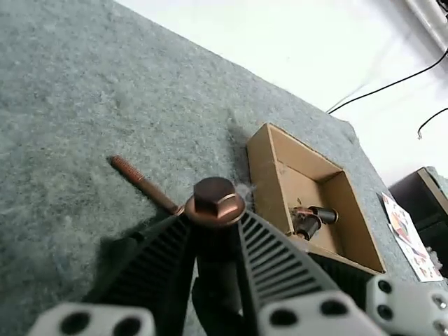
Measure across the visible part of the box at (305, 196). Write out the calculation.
Actual size ≈ 17.6 cm
Edges: (248, 159), (374, 241)
Apparent size = sqrt((374 - 248)^2 + (241 - 159)^2) = 150 px
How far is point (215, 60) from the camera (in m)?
0.468
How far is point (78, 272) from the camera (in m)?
0.180
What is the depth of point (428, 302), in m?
0.121
